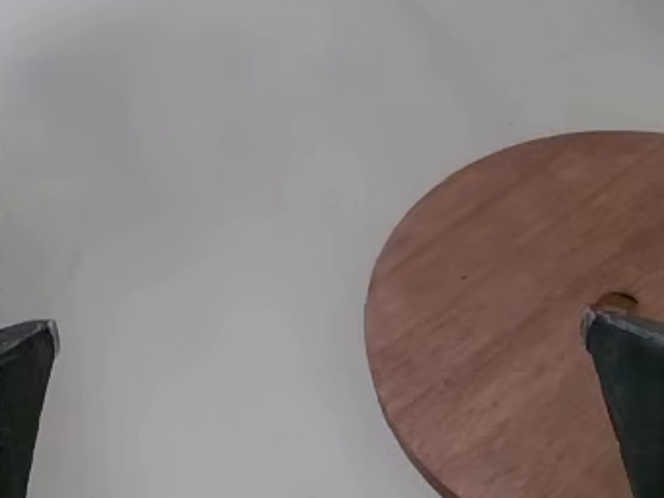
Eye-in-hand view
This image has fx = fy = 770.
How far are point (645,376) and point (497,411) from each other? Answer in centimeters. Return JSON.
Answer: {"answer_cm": 12.5}
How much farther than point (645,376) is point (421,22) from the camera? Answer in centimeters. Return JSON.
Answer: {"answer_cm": 23.9}
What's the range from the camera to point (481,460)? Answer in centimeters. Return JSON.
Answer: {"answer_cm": 20.4}
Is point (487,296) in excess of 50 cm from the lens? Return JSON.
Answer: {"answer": false}
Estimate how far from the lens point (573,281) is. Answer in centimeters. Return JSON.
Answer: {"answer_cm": 23.3}
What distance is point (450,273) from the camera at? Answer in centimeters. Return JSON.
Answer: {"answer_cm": 24.1}
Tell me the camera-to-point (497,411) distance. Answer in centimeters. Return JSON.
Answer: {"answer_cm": 21.2}
